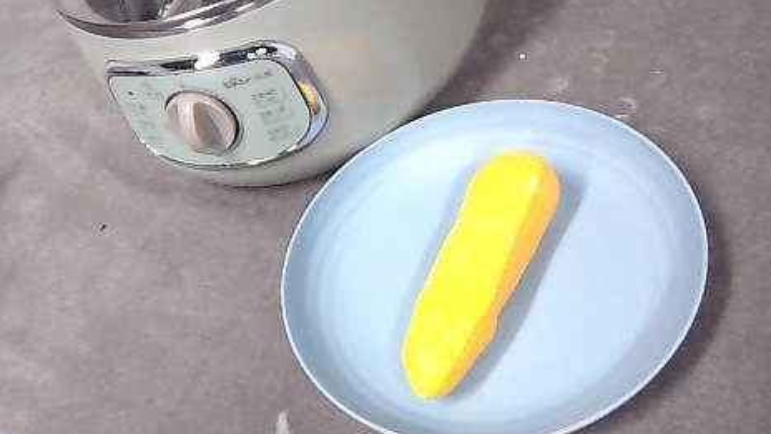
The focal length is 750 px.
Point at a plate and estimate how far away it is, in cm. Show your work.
Position in the image: (630, 335)
Edge pixels: (283, 276), (707, 276)
Span in pixels = 707 - 283 = 424 px
Real span ~ 20.0 cm
Distance = focal length * real span / span in pixels = 750 * 20.0 / 424 = 35.4 cm
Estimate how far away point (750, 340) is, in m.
0.324
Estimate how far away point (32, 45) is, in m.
0.672
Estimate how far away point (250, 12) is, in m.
0.353
